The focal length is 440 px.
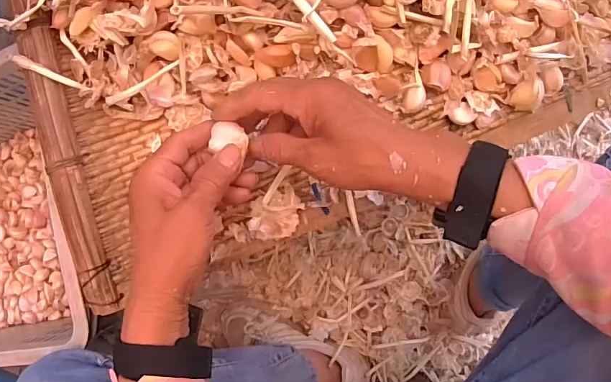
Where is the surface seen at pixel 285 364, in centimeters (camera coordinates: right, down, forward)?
(-2.4, 21.0, 51.0)

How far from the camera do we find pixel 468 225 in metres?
0.241

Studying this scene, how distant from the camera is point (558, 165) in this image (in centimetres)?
24.1

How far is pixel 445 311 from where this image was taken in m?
0.601

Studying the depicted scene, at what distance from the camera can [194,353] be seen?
263 mm

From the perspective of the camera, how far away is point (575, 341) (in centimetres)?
27.8

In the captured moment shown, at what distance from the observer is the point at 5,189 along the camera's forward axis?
61.4 centimetres

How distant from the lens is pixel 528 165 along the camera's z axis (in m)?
0.241

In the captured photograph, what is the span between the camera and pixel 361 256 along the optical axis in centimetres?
59.1

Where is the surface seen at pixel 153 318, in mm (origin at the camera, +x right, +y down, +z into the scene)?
(-92, 76, 249)

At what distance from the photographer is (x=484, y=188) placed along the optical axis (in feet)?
0.790

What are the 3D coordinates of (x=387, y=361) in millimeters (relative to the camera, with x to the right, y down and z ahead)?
(123, 245, 606)
